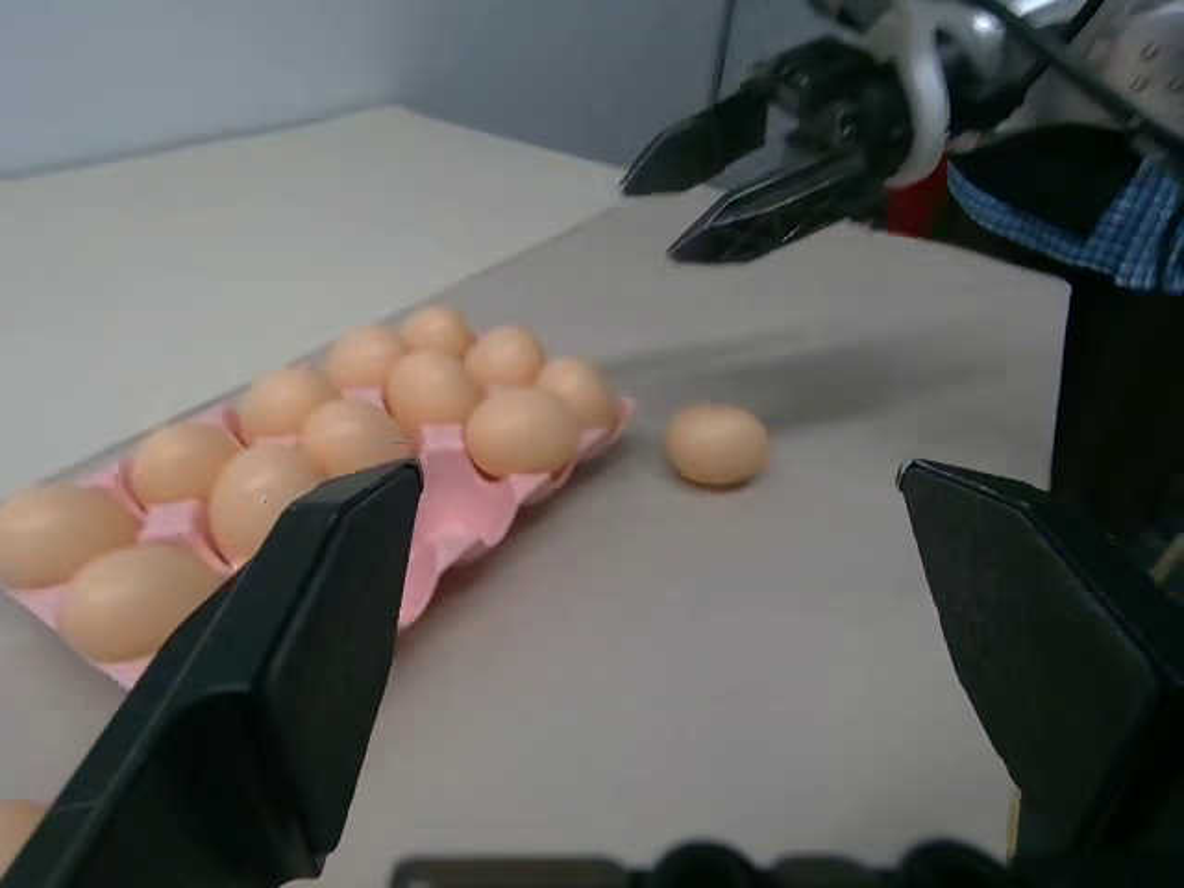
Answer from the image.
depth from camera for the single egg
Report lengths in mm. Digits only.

325

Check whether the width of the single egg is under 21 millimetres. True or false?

False

